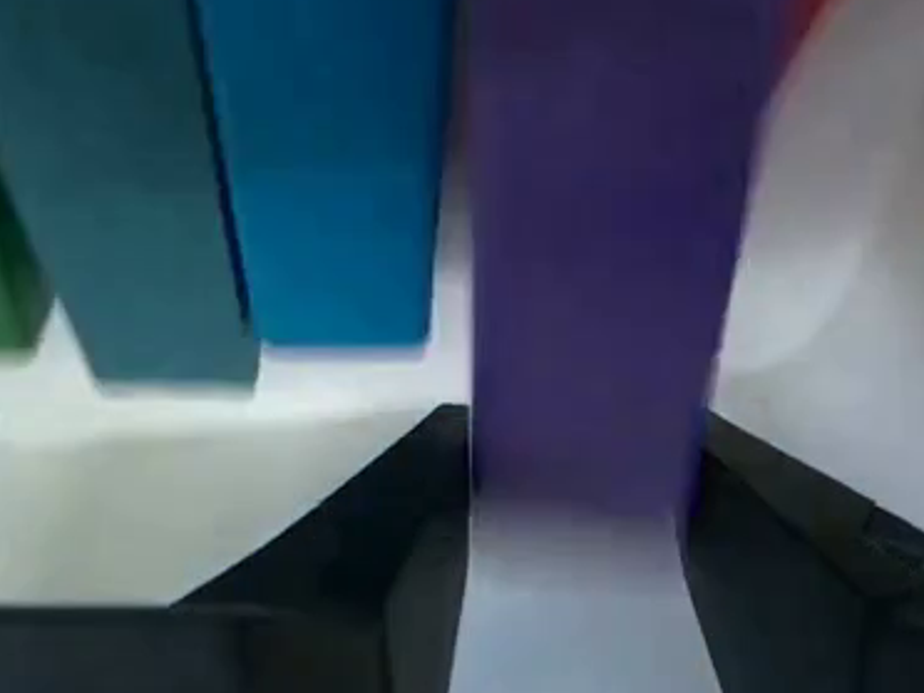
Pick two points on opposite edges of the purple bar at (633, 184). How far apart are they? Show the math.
True span ≈ 2.6 cm
Edges: (472, 176), (745, 190)
Span in pixels = √((745 − 472)² + (190 − 176)²) = 273 px
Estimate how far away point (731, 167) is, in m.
0.074
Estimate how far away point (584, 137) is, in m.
0.074
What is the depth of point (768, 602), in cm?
7.5
